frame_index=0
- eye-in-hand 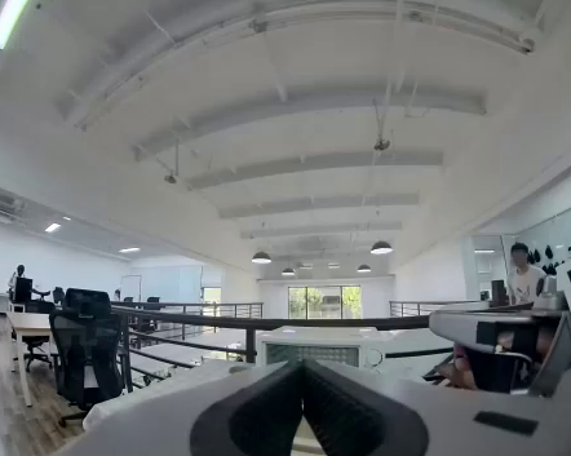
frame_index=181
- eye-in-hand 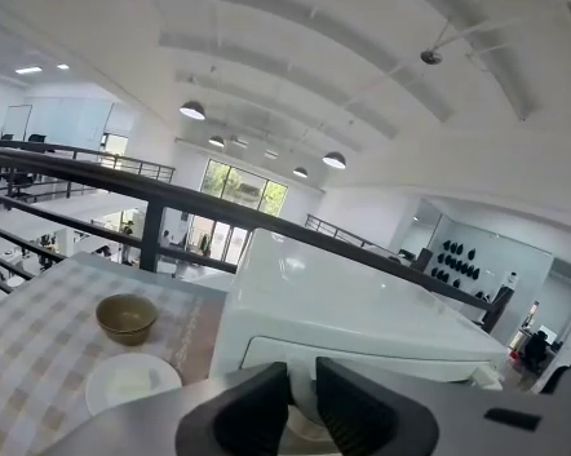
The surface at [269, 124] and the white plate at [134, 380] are 19.1 feet apart.
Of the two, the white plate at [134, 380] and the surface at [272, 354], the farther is the white plate at [134, 380].
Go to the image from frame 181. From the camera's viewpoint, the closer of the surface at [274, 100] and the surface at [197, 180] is the surface at [274, 100].
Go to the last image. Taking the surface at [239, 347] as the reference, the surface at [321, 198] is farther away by 21.9 feet.
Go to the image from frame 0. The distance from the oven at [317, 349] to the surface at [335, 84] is 9.3 feet.
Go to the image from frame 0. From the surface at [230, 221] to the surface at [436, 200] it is 17.9 feet.
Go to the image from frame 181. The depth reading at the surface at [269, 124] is 16.9 feet.
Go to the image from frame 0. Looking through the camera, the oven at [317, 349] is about 1.7 feet away.
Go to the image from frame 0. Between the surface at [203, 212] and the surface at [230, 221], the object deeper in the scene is the surface at [230, 221].
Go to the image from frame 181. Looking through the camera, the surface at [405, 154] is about 12.3 feet away.
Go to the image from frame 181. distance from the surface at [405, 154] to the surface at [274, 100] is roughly 10.3 feet
